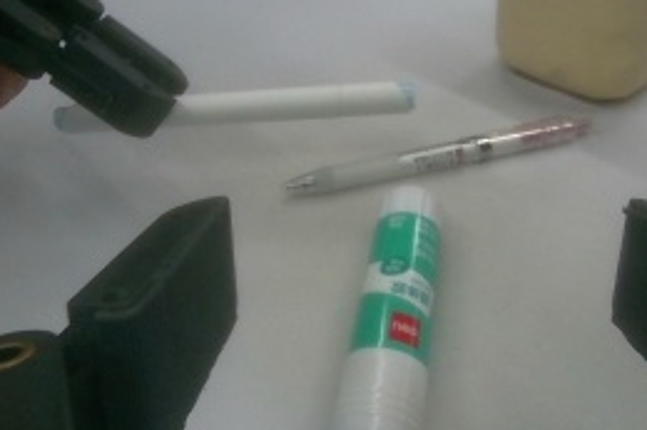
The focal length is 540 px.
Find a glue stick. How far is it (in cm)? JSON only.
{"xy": [377, 418], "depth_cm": 14.3}
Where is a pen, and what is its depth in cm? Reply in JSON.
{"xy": [548, 132], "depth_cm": 25.2}
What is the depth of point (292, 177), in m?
0.254
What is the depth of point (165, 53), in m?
0.346
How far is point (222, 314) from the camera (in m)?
0.092
